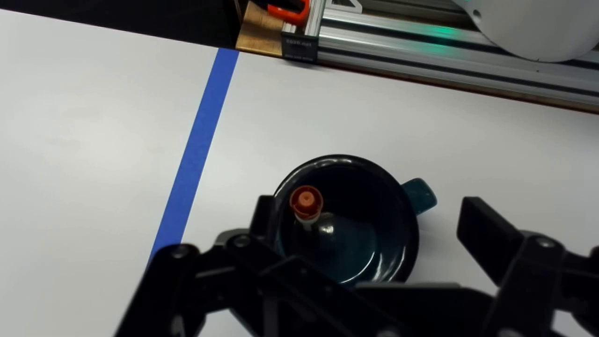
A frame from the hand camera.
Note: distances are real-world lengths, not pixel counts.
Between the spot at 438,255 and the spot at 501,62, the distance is 195 mm.
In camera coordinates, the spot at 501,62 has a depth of 331 mm.
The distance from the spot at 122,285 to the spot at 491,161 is 365 mm.
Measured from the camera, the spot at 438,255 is 313 mm away.
